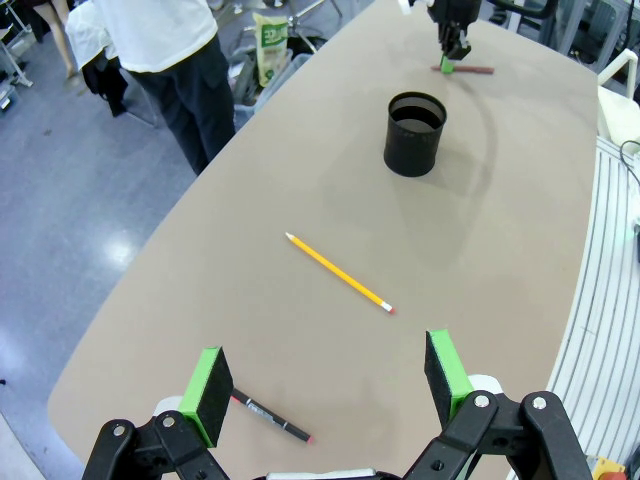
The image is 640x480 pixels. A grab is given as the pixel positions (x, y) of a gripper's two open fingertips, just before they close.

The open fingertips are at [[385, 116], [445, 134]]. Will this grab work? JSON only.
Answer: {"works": true}

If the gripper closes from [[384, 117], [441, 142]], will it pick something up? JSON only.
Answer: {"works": true}

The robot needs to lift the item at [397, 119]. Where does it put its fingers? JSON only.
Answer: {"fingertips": [[384, 119], [445, 131]]}

